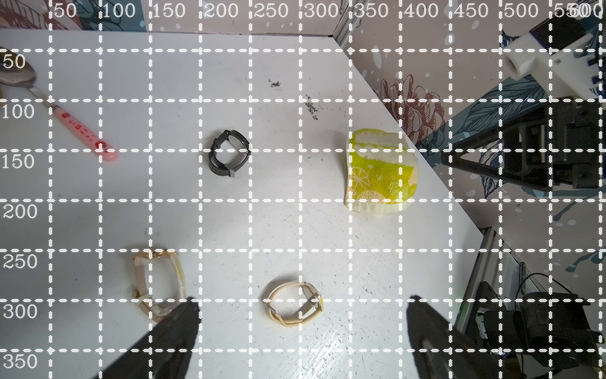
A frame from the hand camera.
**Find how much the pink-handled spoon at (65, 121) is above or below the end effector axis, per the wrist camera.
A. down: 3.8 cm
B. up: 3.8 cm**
B

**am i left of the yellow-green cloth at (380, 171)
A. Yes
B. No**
A

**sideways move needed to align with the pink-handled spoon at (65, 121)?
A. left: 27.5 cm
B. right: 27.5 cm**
A

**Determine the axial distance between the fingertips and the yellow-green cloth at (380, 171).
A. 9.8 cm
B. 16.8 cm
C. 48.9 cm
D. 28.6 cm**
D

